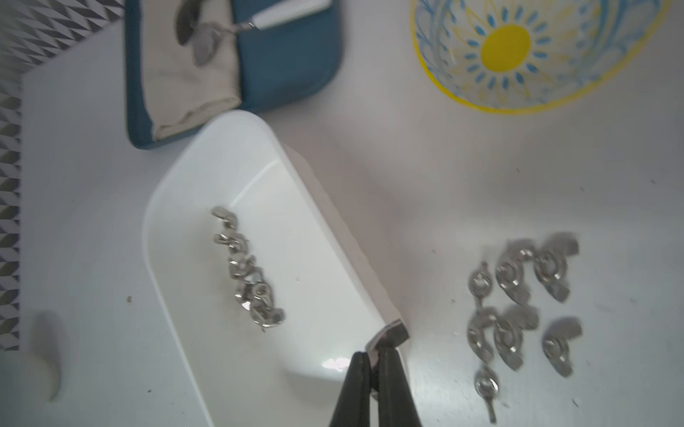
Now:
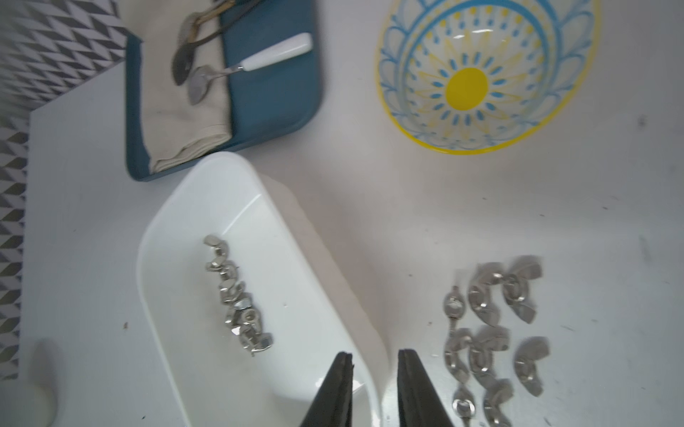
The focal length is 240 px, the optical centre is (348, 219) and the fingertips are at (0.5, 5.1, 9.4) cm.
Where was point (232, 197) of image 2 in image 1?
[244, 163]
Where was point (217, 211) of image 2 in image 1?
[226, 180]
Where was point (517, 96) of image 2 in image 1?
[564, 56]
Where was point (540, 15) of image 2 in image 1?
out of view
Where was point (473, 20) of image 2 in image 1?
out of view
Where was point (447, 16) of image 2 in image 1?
out of view
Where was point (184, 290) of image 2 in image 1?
[193, 262]
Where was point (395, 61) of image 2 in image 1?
[431, 11]
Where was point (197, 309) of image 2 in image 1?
[207, 283]
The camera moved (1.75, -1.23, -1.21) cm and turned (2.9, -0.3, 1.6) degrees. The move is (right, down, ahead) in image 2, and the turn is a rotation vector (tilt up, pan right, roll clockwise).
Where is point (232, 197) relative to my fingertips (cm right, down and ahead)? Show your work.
Same point in image 1: (244, 163)
Lens distortion: small, but non-square pixels can throw off triangulation
Estimated depth ≈ 24.7 cm
Right of the camera ≈ -12.0 cm
Down from the camera ≈ -2.1 cm
From the fingertips = (right, down, depth) − fingertips = (-12.0, -2.1, 24.7) − (0.5, 5.1, 9.4) = (-12.5, -7.2, 15.3) cm
If I closed now, would that point be between the fingertips? no
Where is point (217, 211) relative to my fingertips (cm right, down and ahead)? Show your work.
Same point in image 1: (226, 180)
Lens distortion: small, but non-square pixels can throw off triangulation
Estimated depth ≈ 25.2 cm
Right of the camera = (x − centre x) × depth / focal length = (217 − 348) × 25.2 / 240 = -13.8 cm
Down from the camera = (y − centre y) × depth / focal length = (211 − 219) × 25.2 / 240 = -0.8 cm
From the fingertips = (right, down, depth) − fingertips = (-13.8, -0.8, 25.2) − (0.5, 5.1, 9.4) = (-14.3, -5.9, 15.8) cm
If I closed now, would that point be between the fingertips? no
